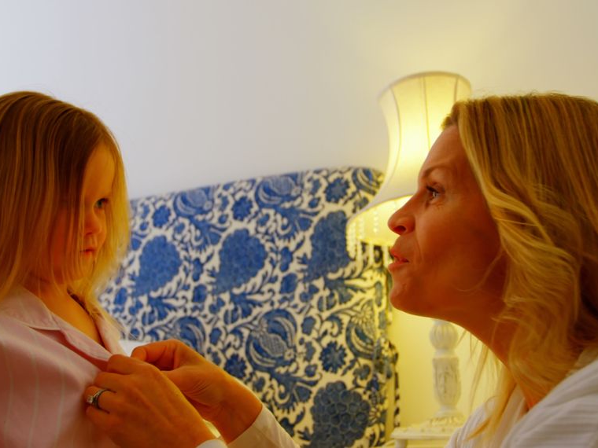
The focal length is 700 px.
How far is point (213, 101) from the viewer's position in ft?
8.16

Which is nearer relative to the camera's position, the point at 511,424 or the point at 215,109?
the point at 511,424

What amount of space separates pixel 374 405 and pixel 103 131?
1152 millimetres

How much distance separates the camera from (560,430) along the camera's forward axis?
607 mm

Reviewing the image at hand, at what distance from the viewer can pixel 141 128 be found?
2.64m

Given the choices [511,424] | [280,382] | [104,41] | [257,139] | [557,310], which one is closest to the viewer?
[557,310]

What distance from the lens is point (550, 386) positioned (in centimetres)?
70

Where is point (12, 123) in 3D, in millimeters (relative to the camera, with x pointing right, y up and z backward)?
(-383, 134, -922)

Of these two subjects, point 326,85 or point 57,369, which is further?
point 326,85

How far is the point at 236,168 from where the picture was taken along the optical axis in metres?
2.38

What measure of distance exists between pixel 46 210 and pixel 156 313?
1.37 meters

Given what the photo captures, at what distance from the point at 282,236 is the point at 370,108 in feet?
1.57

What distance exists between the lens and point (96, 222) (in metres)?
0.95

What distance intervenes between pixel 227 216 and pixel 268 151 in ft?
0.90

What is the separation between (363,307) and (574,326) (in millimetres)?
1226

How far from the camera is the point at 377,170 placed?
2053 mm

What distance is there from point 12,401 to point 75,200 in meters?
0.28

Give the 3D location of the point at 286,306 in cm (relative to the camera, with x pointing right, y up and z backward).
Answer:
(-4, -24, -202)

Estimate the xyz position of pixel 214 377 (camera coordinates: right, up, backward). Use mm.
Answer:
(-124, -225, -1016)

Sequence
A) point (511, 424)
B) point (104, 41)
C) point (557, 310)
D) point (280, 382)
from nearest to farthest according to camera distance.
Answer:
point (557, 310), point (511, 424), point (280, 382), point (104, 41)

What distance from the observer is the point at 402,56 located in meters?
2.11

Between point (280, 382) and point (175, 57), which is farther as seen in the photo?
point (175, 57)

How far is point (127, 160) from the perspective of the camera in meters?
2.65
